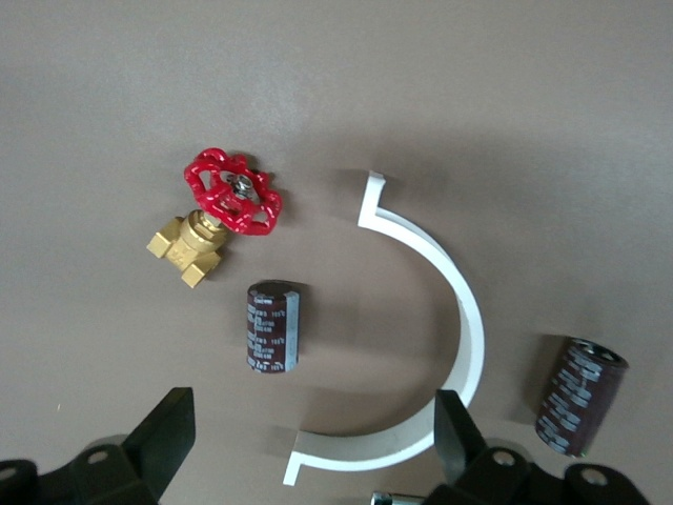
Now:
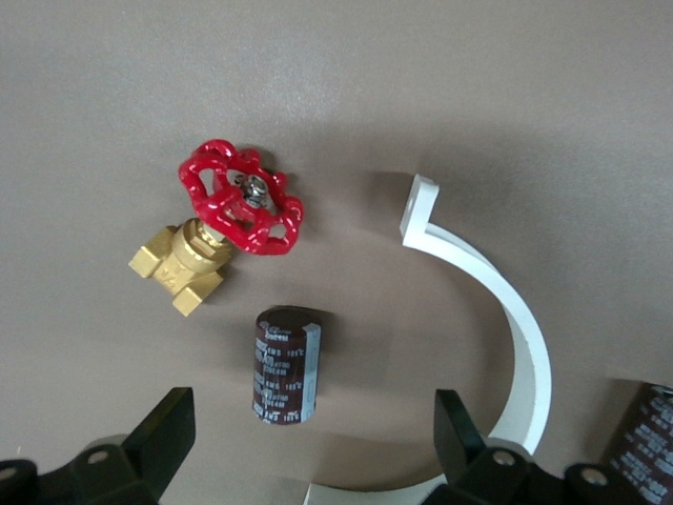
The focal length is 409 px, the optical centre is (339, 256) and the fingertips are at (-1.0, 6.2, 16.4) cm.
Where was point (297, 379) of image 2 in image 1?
[281, 335]
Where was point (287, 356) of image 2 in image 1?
[272, 316]
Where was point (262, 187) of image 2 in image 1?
[248, 184]
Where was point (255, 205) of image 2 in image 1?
[242, 197]
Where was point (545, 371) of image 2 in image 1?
[478, 328]
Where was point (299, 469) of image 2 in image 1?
[287, 417]
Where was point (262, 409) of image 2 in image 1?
[254, 361]
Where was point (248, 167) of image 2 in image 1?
[237, 169]
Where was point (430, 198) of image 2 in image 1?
[377, 188]
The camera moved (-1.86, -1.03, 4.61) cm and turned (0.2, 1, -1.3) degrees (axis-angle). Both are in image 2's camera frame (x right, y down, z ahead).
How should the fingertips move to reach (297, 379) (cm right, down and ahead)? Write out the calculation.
Same point in image 1: (281, 335)
Lens distortion: small
With the camera's turn undone = (281, 335) rotated by (-0.2, -1, 1.3) degrees = (272, 335)
Parallax in y = 335 - 379 = -44 px
Pixels from centre = 335 - 256 = 79 px
Depth = (focal length × move down - pixels from centre × move ahead) / parallax = (409 × (-1.03) - 79 × 4.61) / (-44) = (-421.27 - 364.19) / (-44) = -785.46 / (-44) = 17.9 cm
Right of the camera = (x - centre x) × depth / focal length = (297 - 339) × 17.9 / 409 = -1.8 cm
Down from the camera = (y - centre y) × depth / focal length = (379 - 256) × 17.9 / 409 = 5.4 cm
Offset = (right, down, depth) - fingertips = (-1.8, 5.4, 17.9) - (-1.0, 6.2, 16.4) = (-0.8, -0.8, 1.5) cm
Would the fingertips close on that exact spot? maybe
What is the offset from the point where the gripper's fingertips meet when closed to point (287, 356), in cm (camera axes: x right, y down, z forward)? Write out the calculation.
Same point in image 1: (272, 316)
Lens distortion: small
With the camera's turn undone = (272, 316) rotated by (-0.2, -1, 1.3) degrees = (263, 316)
Parallax in y = 316 - 356 = -40 px
Pixels from centre = 316 - 256 = 60 px
Depth = (focal length × move down - pixels from centre × move ahead) / parallax = (409 × (-1.03) - 60 × 4.61) / (-40) = (-421.27 - 276.6) / (-40) = -697.87 / (-40) = 17.4 cm
Right of the camera = (x - centre x) × depth / focal length = (287 - 339) × 17.4 / 409 = -2.2 cm
Down from the camera = (y - centre y) × depth / focal length = (356 - 256) × 17.4 / 409 = 4.3 cm
Offset = (right, down, depth) - fingertips = (-2.2, 4.3, 17.4) - (-1.0, 6.2, 16.4) = (-1.2, -1.9, 1.0) cm
Would the fingertips close on that exact spot? no
